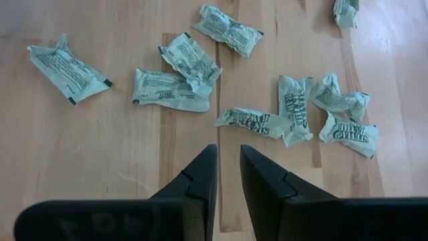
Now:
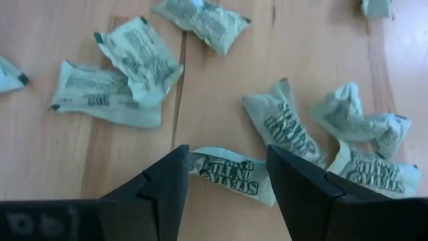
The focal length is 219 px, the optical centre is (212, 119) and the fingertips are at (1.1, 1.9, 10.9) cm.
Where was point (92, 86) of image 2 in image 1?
[161, 84]
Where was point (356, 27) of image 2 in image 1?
[332, 33]
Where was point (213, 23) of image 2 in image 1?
[239, 36]
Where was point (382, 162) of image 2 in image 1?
[354, 123]
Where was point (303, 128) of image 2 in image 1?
[305, 109]
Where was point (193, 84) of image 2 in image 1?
[227, 79]
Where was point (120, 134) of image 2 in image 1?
[182, 117]
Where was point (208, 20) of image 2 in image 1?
[236, 34]
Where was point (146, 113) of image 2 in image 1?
[200, 101]
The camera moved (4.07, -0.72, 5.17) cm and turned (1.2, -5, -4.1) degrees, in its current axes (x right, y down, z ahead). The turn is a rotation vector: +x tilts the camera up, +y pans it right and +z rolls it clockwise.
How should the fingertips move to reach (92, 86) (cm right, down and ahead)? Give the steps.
In image 1: (161, 84)
Lens distortion: small
Corrected for the turn = (161, 84) rotated by (-1.2, 5, 4.1) degrees = (183, 86)
Disparity in x = 183 - 92 = 91 px
Pixels from centre = 183 - 212 = -29 px
Depth = (focal length * move right - pixels from centre * move ahead) / disparity = (219 * 4.07 - (-29) * 5.17) / 91 = (891.33 - (-149.93)) / 91 = 1041.26 / 91 = 11.4 cm
Right of the camera = (x - centre x) * depth / focal length = (92 - 212) * 11.4 / 219 = -6.2 cm
Down from the camera = (y - centre y) * depth / focal length = (86 - 119) * 11.4 / 219 = -1.7 cm
From the fingertips = (right, down, depth) - fingertips = (-6.2, -1.7, 11.4) - (1.1, 1.9, 10.9) = (-7.3, -3.6, 0.5) cm
Between the fingers? no
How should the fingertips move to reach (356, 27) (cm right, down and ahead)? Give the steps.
In image 1: (332, 33)
Lens distortion: small
Corrected for the turn = (332, 33) rotated by (-1.2, 5, 4.1) degrees = (363, 44)
Disparity in y = 44 - 27 = 17 px
Pixels from centre = 44 - 119 = -75 px
Depth = (focal length * move down - pixels from centre * move ahead) / disparity = (219 * (-0.72) - (-75) * 5.17) / 17 = (-157.68 - (-387.75)) / 17 = 230.07 / 17 = 13.5 cm
Right of the camera = (x - centre x) * depth / focal length = (356 - 212) * 13.5 / 219 = 8.9 cm
Down from the camera = (y - centre y) * depth / focal length = (27 - 119) * 13.5 / 219 = -5.7 cm
From the fingertips = (right, down, depth) - fingertips = (8.9, -5.7, 13.5) - (1.1, 1.9, 10.9) = (7.8, -7.6, 2.6) cm
Between the fingers? no
